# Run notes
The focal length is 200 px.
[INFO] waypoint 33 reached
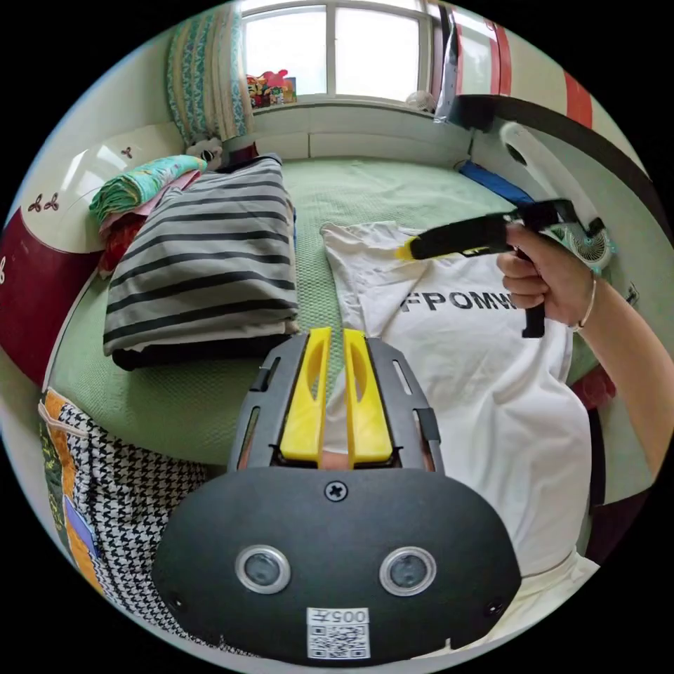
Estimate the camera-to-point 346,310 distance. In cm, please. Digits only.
28.7
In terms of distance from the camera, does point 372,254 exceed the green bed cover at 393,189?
No
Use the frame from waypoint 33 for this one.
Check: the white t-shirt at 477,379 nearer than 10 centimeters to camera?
No
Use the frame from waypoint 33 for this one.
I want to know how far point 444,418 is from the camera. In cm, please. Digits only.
21.6
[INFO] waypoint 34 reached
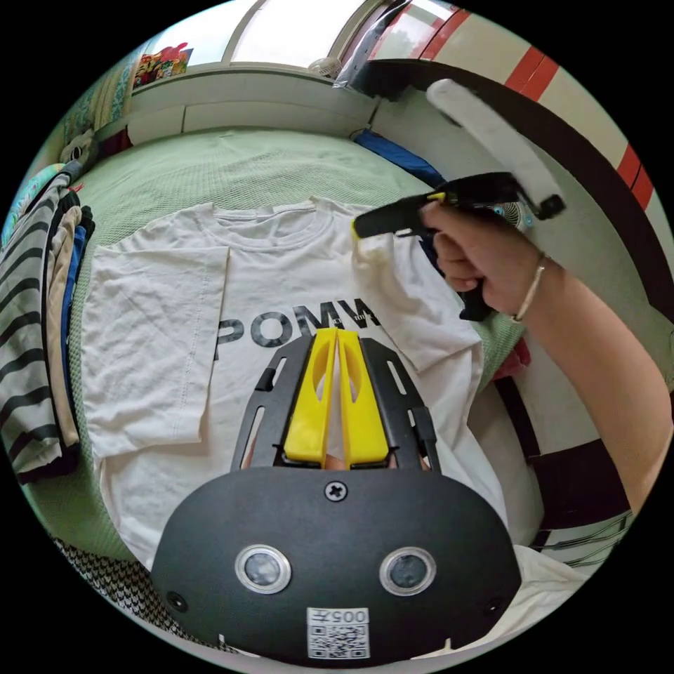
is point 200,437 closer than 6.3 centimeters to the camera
No
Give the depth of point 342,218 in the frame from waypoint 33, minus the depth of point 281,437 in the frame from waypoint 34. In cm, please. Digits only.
37.0
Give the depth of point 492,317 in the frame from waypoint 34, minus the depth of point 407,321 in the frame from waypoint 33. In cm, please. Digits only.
9.7
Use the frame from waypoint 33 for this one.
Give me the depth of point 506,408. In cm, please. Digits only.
20.9
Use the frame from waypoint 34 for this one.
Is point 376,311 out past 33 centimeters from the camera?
No
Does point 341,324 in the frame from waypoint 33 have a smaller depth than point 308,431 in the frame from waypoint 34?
No
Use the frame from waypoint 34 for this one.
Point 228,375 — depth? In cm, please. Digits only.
17.0
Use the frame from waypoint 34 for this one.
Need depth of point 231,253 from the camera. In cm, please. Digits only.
22.6
